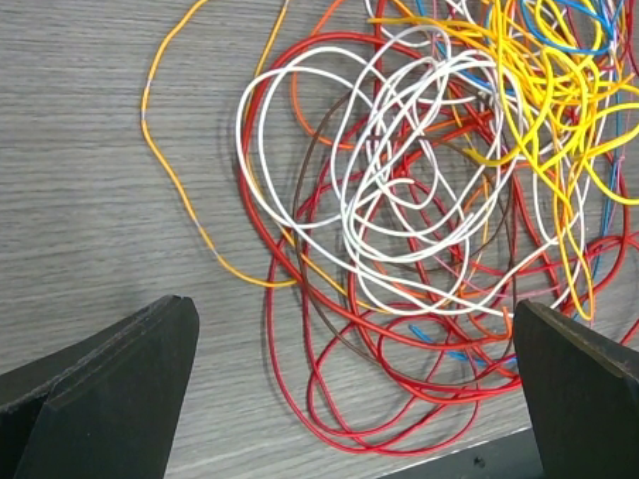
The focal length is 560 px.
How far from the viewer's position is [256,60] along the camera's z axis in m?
0.248

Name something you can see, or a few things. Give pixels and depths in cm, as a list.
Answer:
- grey wood-grain table [26,117]: 21.3 cm

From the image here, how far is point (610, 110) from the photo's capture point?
0.314 meters

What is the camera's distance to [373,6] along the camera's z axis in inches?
10.67

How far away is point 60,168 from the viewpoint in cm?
21.6

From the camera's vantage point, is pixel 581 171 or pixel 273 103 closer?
pixel 273 103

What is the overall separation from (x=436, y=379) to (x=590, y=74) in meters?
0.202

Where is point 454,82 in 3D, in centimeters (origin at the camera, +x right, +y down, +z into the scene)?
(6.8, -7.9, 27.6)

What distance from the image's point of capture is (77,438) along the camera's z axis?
0.298 ft

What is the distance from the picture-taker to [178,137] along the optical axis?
23.3cm

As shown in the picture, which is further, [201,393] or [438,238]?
[438,238]

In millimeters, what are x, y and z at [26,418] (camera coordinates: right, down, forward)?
(-40, 24, 78)

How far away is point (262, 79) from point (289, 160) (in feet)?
0.119

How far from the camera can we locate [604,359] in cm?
9.5

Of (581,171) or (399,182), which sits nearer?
(399,182)

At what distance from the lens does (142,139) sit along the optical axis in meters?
0.228

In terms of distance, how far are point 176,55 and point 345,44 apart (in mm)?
79

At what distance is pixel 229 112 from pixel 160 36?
4.0 centimetres
